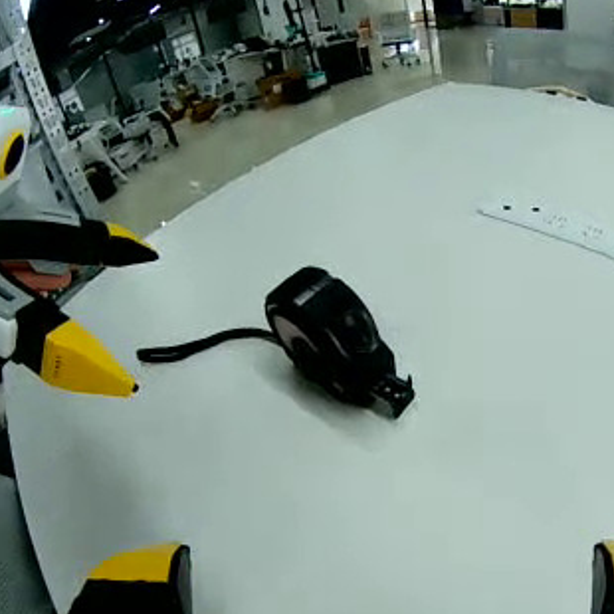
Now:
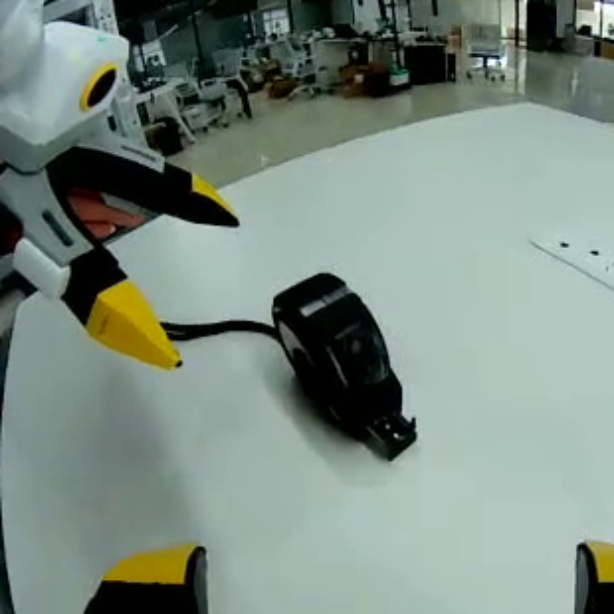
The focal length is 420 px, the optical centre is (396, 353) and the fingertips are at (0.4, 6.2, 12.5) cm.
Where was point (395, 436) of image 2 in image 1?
[396, 395]
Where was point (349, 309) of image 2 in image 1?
[337, 292]
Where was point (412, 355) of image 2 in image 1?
[393, 326]
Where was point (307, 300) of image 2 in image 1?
[298, 291]
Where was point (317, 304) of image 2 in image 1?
[308, 293]
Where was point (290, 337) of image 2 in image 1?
[288, 328]
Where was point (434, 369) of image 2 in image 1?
[415, 335]
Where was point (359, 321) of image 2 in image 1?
[347, 301]
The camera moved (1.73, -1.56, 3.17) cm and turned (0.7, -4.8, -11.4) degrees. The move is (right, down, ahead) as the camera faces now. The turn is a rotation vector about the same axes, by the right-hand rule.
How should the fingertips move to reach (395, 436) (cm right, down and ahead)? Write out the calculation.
Match in image 1: (396, 395)
Lens distortion: small
Without the rotation = (396, 395) rotated by (-0.7, 4.8, 11.4) degrees = (422, 403)
Parallax in y = 403 - 436 = -33 px
Pixels from centre = 403 - 353 = 50 px
Depth = (focal length · move down - pixels from centre · move ahead) / parallax = (420 · (-1.56) - 50 · 3.17) / (-33) = (-655.2 - 158.5) / (-33) = -813.7 / (-33) = 24.7 cm
Right of the camera = (x - centre x) · depth / focal length = (395 - 396) · 24.7 / 420 = -0.1 cm
Down from the camera = (y - centre y) · depth / focal length = (436 - 353) · 24.7 / 420 = 4.9 cm
Offset = (right, down, depth) - fingertips = (-0.1, 4.9, 24.7) - (0.4, 6.2, 12.5) = (-0.5, -1.3, 12.2) cm
Between the fingers? no
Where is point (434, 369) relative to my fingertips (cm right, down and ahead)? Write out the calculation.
Match in image 1: (415, 335)
Lens distortion: small
Without the rotation = (415, 335) rotated by (-0.7, 4.8, 11.4) degrees = (453, 348)
Parallax in y = 348 - 369 = -21 px
Pixels from centre = 348 - 353 = -5 px
Depth = (focal length · move down - pixels from centre · move ahead) / parallax = (420 · (-1.56) - (-5) · 3.17) / (-21) = (-655.2 - (-15.85)) / (-21) = -639.35 / (-21) = 30.4 cm
Right of the camera = (x - centre x) · depth / focal length = (434 - 396) · 30.4 / 420 = 2.8 cm
Down from the camera = (y - centre y) · depth / focal length = (369 - 353) · 30.4 / 420 = 1.2 cm
Offset = (right, down, depth) - fingertips = (2.8, 1.2, 30.4) - (0.4, 6.2, 12.5) = (2.4, -5.0, 17.9) cm
Between the fingers? no
